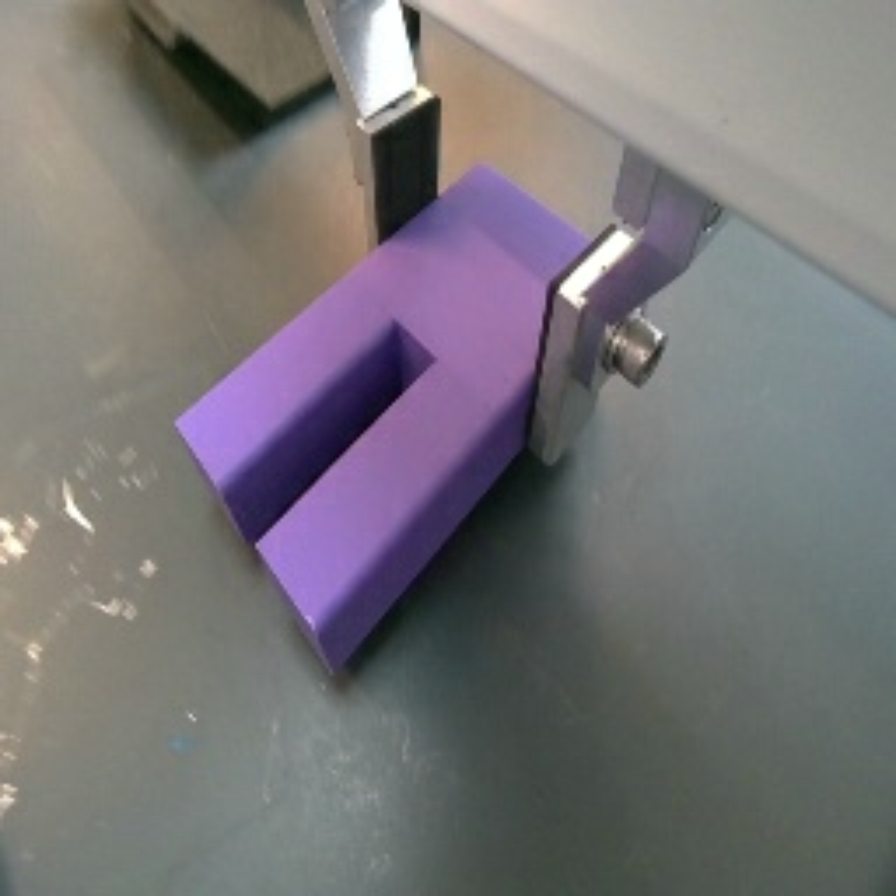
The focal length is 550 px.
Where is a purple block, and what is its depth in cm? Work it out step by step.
Position in the image: (383, 460)
Opposite edges: (260, 542), (572, 230)
Size in the image = sqrt((572 - 260)^2 + (542 - 230)^2) = 441 px
True size: about 9.6 cm
Depth = focal length * true size / size in the image = 550 * 9.6 / 441 = 12.0 cm
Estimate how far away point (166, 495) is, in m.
0.143
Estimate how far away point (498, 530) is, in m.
0.140
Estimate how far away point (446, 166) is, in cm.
20.3
